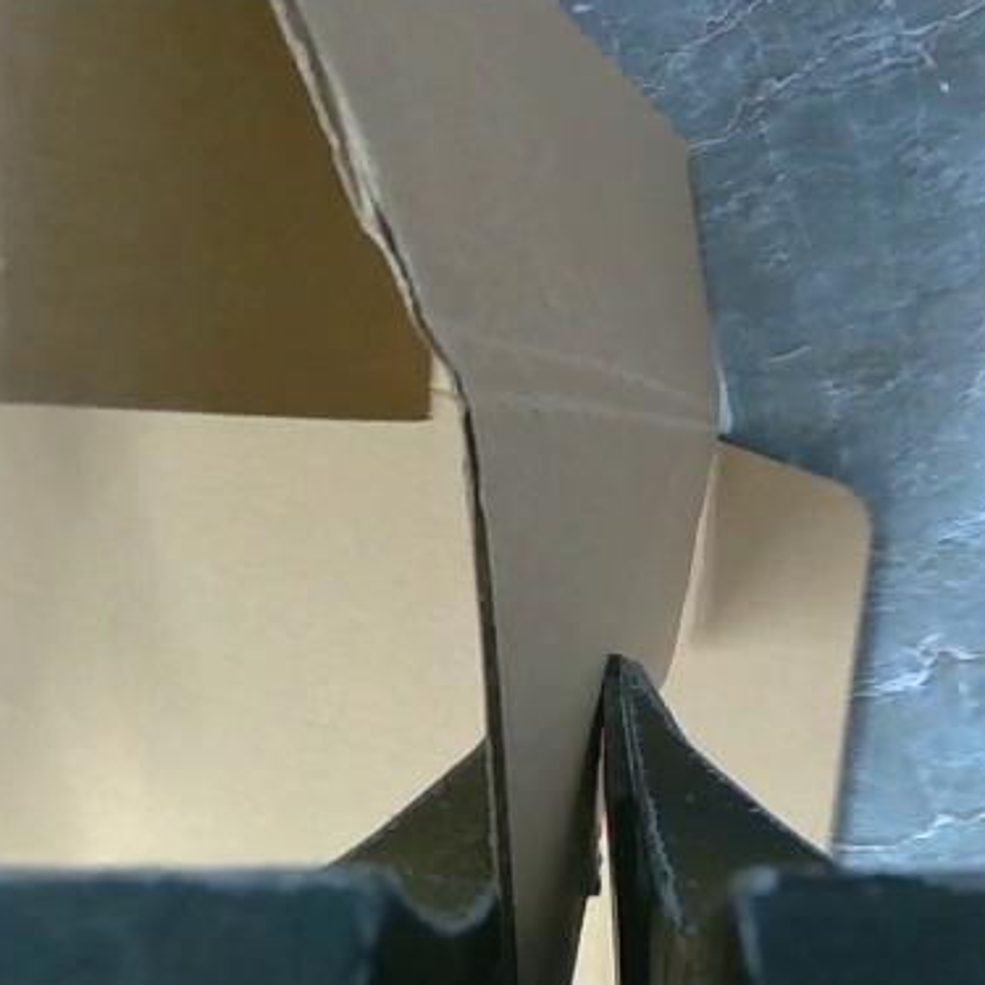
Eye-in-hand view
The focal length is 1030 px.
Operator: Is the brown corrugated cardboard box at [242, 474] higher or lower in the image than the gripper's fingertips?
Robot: higher
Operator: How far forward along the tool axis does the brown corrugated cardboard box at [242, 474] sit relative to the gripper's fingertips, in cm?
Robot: 12.5cm
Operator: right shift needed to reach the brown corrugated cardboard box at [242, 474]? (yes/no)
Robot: no
